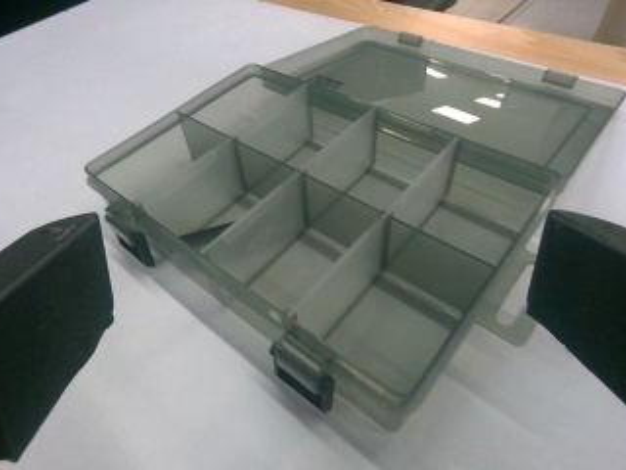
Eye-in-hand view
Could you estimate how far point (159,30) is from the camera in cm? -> 42.6 centimeters
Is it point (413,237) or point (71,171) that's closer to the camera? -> point (413,237)
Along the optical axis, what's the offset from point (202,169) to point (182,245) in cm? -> -4.3 centimeters
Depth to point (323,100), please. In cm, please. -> 25.8 centimeters
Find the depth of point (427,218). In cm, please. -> 23.2 centimeters
